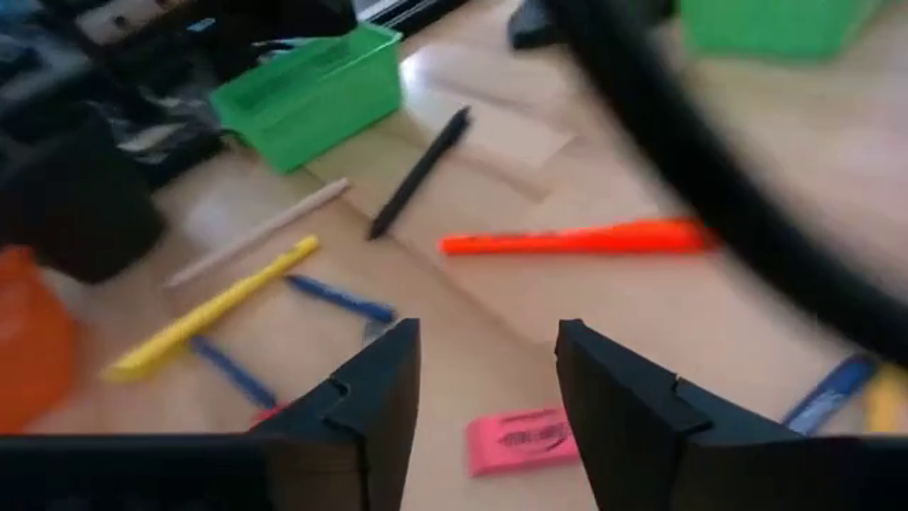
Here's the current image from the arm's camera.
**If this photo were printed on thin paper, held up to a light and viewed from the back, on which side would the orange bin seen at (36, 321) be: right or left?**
Right.

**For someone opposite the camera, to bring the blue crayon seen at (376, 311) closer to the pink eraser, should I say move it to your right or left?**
Left.

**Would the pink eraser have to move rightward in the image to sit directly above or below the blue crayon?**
No.

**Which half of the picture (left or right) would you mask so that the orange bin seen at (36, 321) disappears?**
Left.

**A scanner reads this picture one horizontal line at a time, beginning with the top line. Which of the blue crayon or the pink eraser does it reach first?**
The blue crayon.

